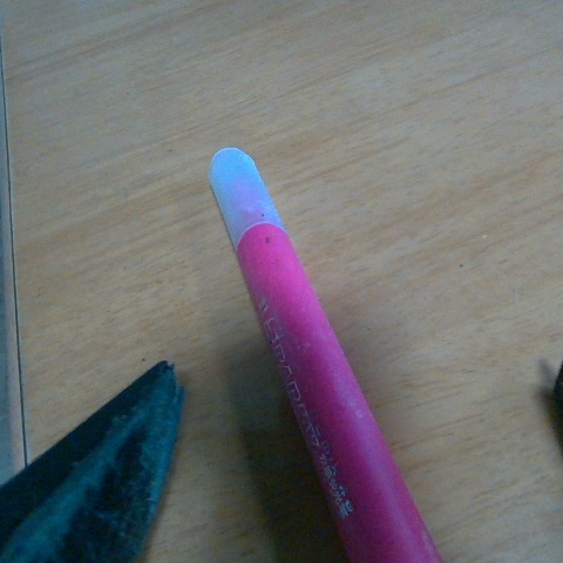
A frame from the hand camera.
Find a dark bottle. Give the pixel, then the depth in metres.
I can't spot any dark bottle.

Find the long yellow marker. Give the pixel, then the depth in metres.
I can't tell, because I don't see any long yellow marker.

At which pixel can you see a pink marker, and how far away, in metres?
(x=305, y=365), 0.101m

